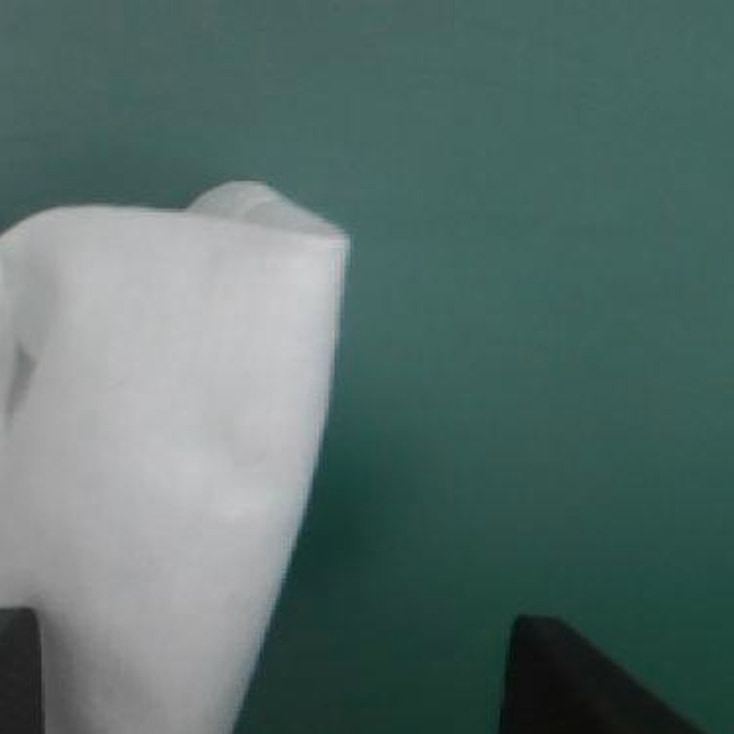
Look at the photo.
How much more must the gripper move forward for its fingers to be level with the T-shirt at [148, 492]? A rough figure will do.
14 mm
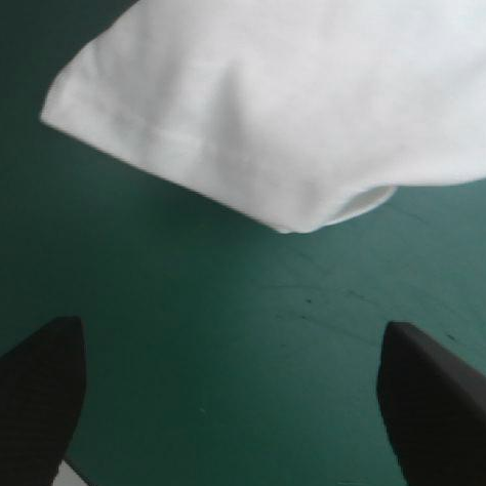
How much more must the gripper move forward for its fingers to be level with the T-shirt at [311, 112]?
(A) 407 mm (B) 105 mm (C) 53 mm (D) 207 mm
B
